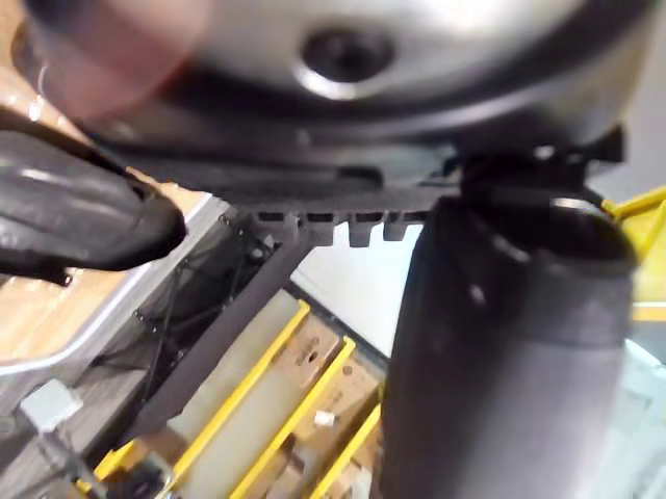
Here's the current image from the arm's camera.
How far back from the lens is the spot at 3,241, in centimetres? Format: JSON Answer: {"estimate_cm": 28.2}
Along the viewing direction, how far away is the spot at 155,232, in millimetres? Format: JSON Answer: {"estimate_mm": 454}
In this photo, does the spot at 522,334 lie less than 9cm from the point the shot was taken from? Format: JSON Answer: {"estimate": true}
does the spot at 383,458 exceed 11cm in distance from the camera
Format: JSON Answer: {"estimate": false}
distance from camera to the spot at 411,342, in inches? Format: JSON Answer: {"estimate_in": 2.4}
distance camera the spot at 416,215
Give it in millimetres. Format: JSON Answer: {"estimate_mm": 87}
